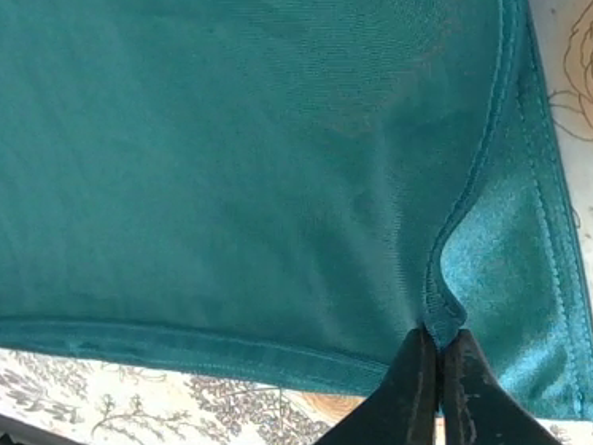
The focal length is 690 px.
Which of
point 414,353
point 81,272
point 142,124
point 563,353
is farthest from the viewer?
point 81,272

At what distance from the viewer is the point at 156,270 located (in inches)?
11.13

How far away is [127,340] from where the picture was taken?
32.5 centimetres

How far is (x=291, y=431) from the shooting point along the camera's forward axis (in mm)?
300

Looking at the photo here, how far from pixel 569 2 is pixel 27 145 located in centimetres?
21.0

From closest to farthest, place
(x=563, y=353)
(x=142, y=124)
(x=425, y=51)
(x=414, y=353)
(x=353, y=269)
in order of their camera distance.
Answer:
(x=414, y=353) → (x=425, y=51) → (x=563, y=353) → (x=353, y=269) → (x=142, y=124)

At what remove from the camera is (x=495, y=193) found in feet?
0.567

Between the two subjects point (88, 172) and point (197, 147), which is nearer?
point (197, 147)

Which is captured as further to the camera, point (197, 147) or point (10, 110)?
point (10, 110)

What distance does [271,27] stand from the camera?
0.624ft

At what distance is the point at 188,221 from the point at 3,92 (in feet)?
0.266

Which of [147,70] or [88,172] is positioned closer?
[147,70]

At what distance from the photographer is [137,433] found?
388 millimetres

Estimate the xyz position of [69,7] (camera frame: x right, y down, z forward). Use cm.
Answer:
(-6.6, -6.4, 22.8)

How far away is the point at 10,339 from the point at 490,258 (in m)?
0.273

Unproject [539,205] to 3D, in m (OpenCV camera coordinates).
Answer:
(0.061, -0.005, 0.167)

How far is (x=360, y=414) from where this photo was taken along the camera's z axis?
95mm

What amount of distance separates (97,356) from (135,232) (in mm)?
103

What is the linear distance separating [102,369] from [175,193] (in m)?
0.153

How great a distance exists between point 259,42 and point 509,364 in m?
0.117

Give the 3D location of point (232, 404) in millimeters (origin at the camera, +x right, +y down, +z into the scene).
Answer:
(-27, 81, 315)

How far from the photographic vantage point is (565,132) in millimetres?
156

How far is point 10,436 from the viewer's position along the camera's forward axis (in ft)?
1.733
